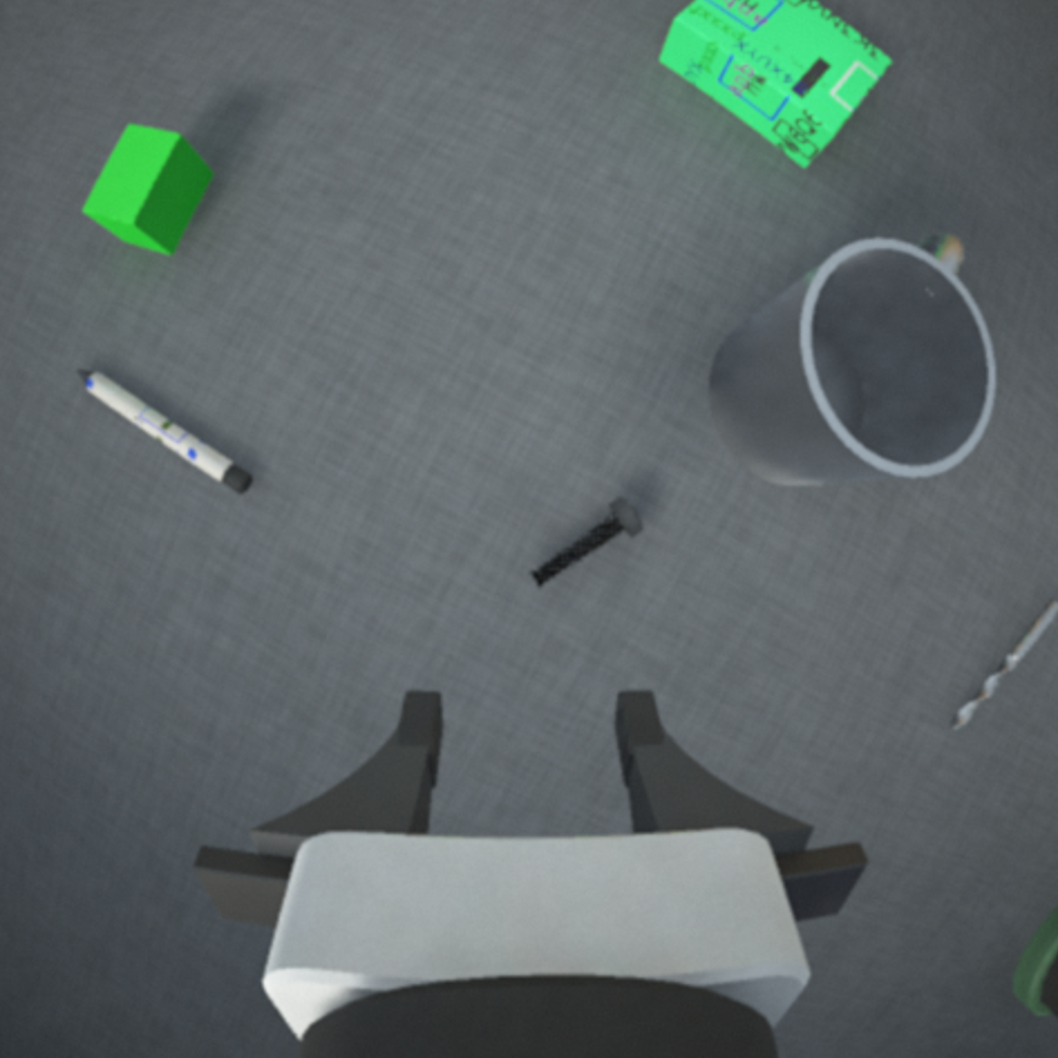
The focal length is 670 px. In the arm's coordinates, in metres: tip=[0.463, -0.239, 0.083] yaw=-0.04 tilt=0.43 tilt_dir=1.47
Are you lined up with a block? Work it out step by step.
Block: pixel (150, 189)
Where the gripper would land: (518, 638)
Gap right in the picture ≈ -0.138 m
Gap up in the picture ≈ 0.168 m
Picture right, in the arm's axes = (cos(yaw), sin(yaw)) = (cos(-0.04), sin(-0.04)) = (0.999, -0.040)
Picture up, in the arm's axes = (-sin(yaw), cos(yaw)) = (0.040, 0.999)
Move = gap right × picture right + gap up × picture up = -0.138 × (0.999, -0.040) + 0.168 × (0.040, 0.999) = (-0.131, 0.173) m
New position = tip + move = (0.463, -0.239) + (-0.131, 0.173) = (0.332, -0.066) m
Distance to move = √((-0.131)² + 0.173²) = 0.217 m
Lined up (within 0.02 m)? 0.217 ≥ 0.02, so no
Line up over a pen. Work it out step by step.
Pen: pixel (168, 432)
Where the gripper would land: (518, 638)
Gap right in the picture ≈ -0.134 m
Gap up in the picture ≈ 0.078 m
Picture right, in the arm's axes = (cos(yaw), sin(yaw)) = (cos(-0.04), sin(-0.04)) = (0.999, -0.040)
Picture up, in the arm's axes = (-sin(yaw), cos(yaw)) = (0.040, 0.999)
Move = gap right × picture right + gap up × picture up = -0.134 × (0.999, -0.040) + 0.078 × (0.040, 0.999) = (-0.131, 0.083) m
New position = tip + move = (0.463, -0.239) + (-0.131, 0.083) = (0.332, -0.156) m
Distance to move = √((-0.131)² + 0.083²) = 0.155 m
Lined up to begin with (within 0.02 m)? 0.155 ≥ 0.02, so no
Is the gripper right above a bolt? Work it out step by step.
Bolt: pixel (591, 540)
Where the gripper would land: (518, 638)
Gap right in the picture ≈ 0.026 m
Gap up in the picture ≈ 0.037 m
Picture right, in the arm's axes = (cos(yaw), sin(yaw)) = (cos(-0.04), sin(-0.04)) = (0.999, -0.040)
Picture up, in the arm's axes = (-sin(yaw), cos(yaw)) = (0.040, 0.999)
Move = gap right × picture right + gap up × picture up = 0.026 × (0.999, -0.040) + 0.037 × (0.040, 0.999) = (0.027, 0.036) m
New position = tip + move = (0.463, -0.239) + (0.027, 0.036) = (0.490, -0.203) m
Distance to move = √(0.027² + 0.036²) = 0.045 m
Lined up (within 0.02 m)? 0.045 ≥ 0.02, so no
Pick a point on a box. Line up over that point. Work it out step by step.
Box: pixel (775, 61)
Where the gripper would land: (518, 638)
Gap right in the picture ≈ 0.102 m
Gap up in the picture ≈ 0.228 m
Picture right, in the arm's axes = (cos(yaw), sin(yaw)) = (cos(-0.04), sin(-0.04)) = (0.999, -0.040)
Picture up, in the arm's axes = (-sin(yaw), cos(yaw)) = (0.040, 0.999)
Move = gap right × picture right + gap up × picture up = 0.102 × (0.999, -0.040) + 0.228 × (0.040, 0.999) = (0.111, 0.224) m
New position = tip + move = (0.463, -0.239) + (0.111, 0.224) = (0.574, -0.015) m
Distance to move = √(0.111² + 0.224²) = 0.250 m
Lined up to begin with (within 0.02 m)? 0.250 ≥ 0.02, so no
